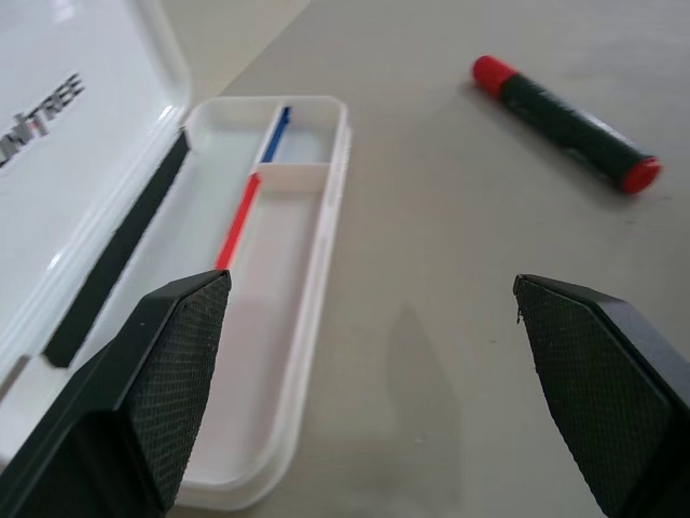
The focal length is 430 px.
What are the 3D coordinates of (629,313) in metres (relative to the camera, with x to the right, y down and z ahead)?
(0.050, 0.009, 0.073)

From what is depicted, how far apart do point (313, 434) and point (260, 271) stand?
0.071 meters

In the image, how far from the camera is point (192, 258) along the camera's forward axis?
0.587ft

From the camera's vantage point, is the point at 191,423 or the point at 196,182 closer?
the point at 191,423

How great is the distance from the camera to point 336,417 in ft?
0.433

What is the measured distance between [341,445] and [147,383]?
0.079 meters

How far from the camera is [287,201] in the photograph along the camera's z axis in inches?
7.99

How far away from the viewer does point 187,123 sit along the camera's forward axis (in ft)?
0.783

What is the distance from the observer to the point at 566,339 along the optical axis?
8.1cm

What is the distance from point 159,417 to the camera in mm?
65

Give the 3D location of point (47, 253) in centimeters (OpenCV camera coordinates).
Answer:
(-10.0, -0.3, 14.2)

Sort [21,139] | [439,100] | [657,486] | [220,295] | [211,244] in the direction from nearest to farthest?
[657,486], [220,295], [21,139], [211,244], [439,100]

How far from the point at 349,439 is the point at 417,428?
21 millimetres

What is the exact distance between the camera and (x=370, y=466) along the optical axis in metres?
0.122

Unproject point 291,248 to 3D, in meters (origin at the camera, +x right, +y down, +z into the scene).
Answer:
(-0.022, -0.005, 0.182)

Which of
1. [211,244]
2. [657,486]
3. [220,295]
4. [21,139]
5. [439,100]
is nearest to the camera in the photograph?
[657,486]

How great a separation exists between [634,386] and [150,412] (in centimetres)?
7.3

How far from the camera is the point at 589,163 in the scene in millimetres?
211

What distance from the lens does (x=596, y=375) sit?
7.1 cm

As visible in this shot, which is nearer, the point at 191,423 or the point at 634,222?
the point at 191,423

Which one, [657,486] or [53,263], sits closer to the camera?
[657,486]

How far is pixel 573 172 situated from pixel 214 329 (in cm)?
19.9

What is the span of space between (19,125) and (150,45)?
0.084 metres
